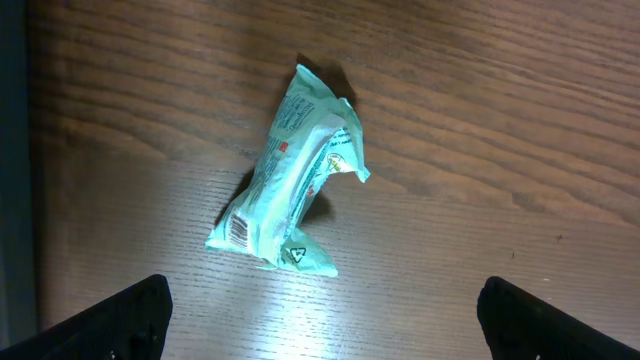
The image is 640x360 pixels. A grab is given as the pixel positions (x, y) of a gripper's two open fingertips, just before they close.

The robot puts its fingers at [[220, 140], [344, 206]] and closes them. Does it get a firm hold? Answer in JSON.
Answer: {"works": true}

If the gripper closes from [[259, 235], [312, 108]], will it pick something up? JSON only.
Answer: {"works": false, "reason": "too_narrow"}

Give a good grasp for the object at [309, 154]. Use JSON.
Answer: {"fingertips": [[239, 156], [329, 203]]}

